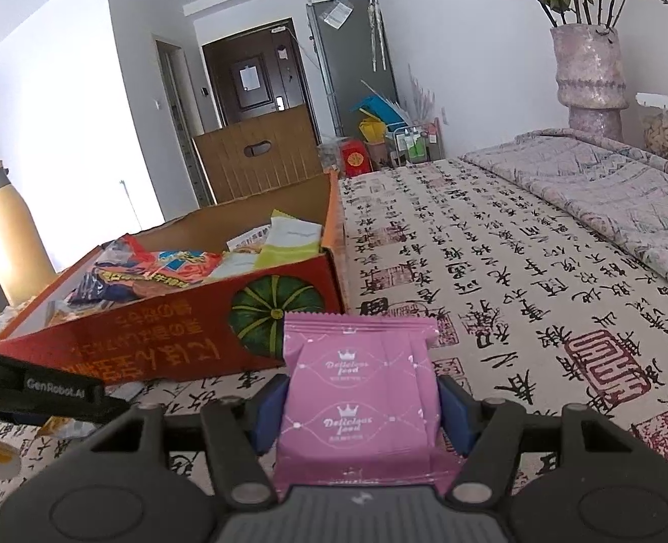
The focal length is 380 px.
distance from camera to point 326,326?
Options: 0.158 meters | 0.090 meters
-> 0.158 meters
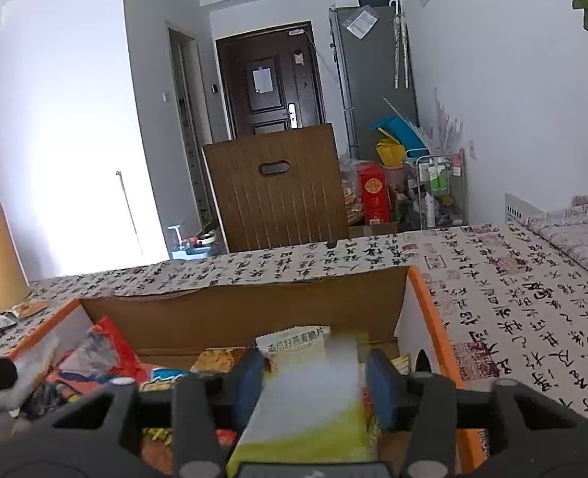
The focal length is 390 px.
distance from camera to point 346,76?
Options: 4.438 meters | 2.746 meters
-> 2.746 meters
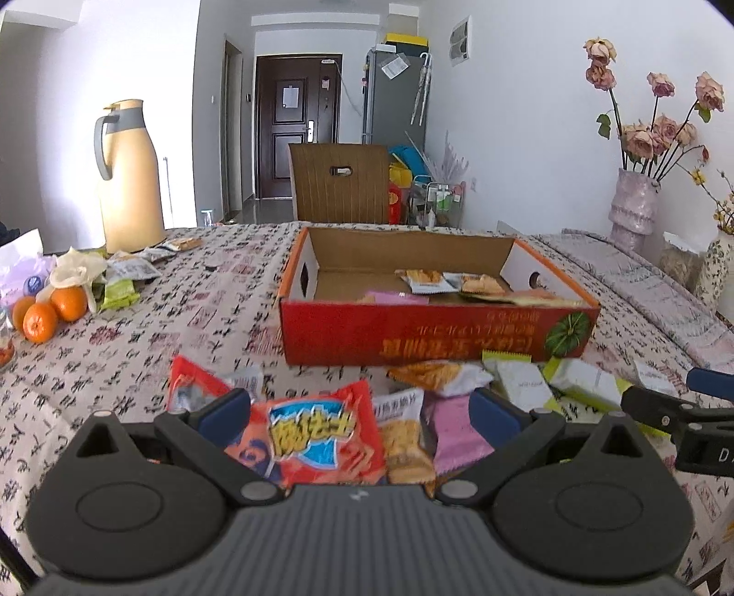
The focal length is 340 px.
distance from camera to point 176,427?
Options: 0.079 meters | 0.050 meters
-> 0.079 meters
